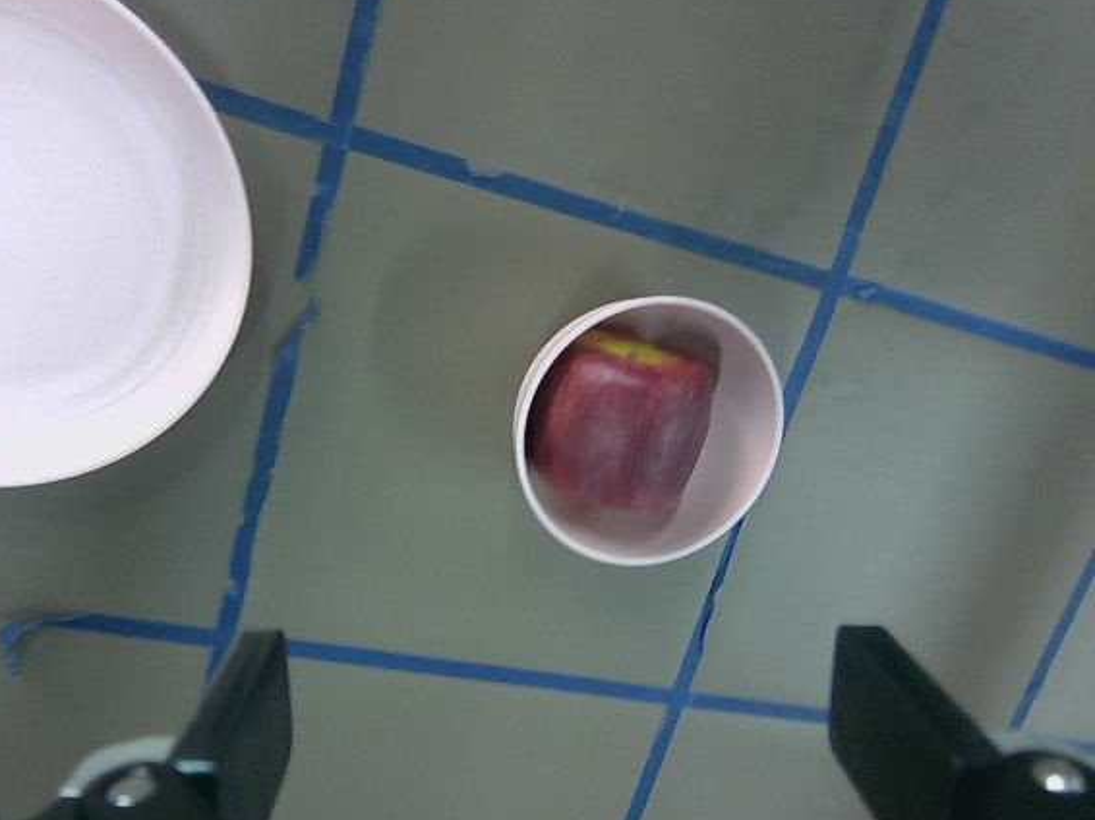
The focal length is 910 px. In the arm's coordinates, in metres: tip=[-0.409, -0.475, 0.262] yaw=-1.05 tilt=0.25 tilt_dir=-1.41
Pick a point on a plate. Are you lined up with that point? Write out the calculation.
Plate: pixel (57, 229)
Going straight down, the gripper lands at: (394, 359)
Gap right in the picture ≈ -0.129 m
Gap up in the picture ≈ 0.061 m
Picture right, in the arm's axes = (cos(yaw), sin(yaw)) = (cos(-1.05), sin(-1.05)) = (0.498, -0.867)
Picture up, in the arm's axes = (-sin(yaw), cos(yaw)) = (0.867, 0.498)
Move = gap right × picture right + gap up × picture up = -0.129 × (0.498, -0.867) + 0.061 × (0.867, 0.498) = (-0.011, 0.142) m
New position = tip + move = (-0.409, -0.475) + (-0.011, 0.142) = (-0.420, -0.333) m
Distance to move = √((-0.011)² + 0.142²) = 0.142 m
Lined up (within 0.02 m)? 0.142 ≥ 0.02, so no
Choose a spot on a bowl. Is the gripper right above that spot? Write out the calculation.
Bowl: pixel (736, 461)
Going straight down, the gripper lands at: (394, 359)
Gap right in the picture ≈ 0.149 m
Gap up in the picture ≈ -0.048 m
Picture right, in the arm's axes = (cos(yaw), sin(yaw)) = (cos(-1.05), sin(-1.05)) = (0.498, -0.867)
Picture up, in the arm's axes = (-sin(yaw), cos(yaw)) = (0.867, 0.498)
Move = gap right × picture right + gap up × picture up = 0.149 × (0.498, -0.867) + (-0.048) × (0.867, 0.498) = (0.033, -0.153) m
New position = tip + move = (-0.409, -0.475) + (0.033, -0.153) = (-0.376, -0.628) m
Distance to move = √(0.033² + (-0.153)²) = 0.157 m
Lined up (within 0.02 m)? 0.157 ≥ 0.02, so no
